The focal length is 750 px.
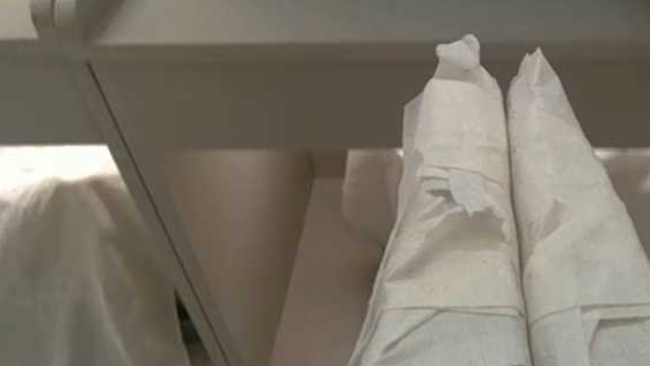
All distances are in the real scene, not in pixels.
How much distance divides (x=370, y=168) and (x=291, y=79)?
12.48 inches

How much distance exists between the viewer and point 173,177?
628mm

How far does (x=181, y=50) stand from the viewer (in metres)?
0.489

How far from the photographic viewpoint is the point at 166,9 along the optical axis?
51.0 centimetres

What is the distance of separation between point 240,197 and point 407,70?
1.148 feet

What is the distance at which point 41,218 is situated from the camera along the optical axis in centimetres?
83.8

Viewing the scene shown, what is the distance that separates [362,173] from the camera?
2.670 feet

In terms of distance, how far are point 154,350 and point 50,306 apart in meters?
0.124

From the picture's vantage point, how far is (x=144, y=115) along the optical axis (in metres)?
0.550

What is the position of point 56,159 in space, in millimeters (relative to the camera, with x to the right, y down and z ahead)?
(-281, -27, 848)

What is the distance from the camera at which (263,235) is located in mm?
847

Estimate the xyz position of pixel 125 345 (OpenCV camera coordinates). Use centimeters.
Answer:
(-21.0, 17.4, 85.6)

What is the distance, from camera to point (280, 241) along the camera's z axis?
91.2 centimetres

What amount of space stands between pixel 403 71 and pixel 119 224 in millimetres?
455

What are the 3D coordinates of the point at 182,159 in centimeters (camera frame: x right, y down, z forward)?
(-11.3, -2.1, 63.7)

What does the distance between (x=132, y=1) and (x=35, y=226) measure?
1.315 feet

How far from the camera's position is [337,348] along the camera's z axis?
877 millimetres

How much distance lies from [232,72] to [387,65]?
0.102 m
